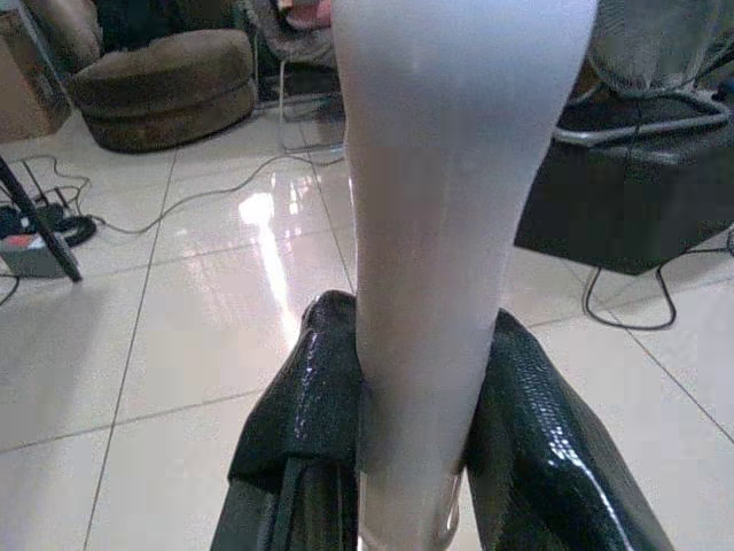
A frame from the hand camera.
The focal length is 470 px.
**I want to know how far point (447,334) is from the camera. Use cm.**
6.1 cm, roughly.

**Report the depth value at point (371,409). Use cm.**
Looks like 7.2 cm.

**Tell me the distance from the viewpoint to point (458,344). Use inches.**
2.5 in.

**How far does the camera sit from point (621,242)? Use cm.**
That's 103.0 cm.

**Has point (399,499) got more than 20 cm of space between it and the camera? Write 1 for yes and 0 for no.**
0

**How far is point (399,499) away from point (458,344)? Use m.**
Straight line: 0.036 m.

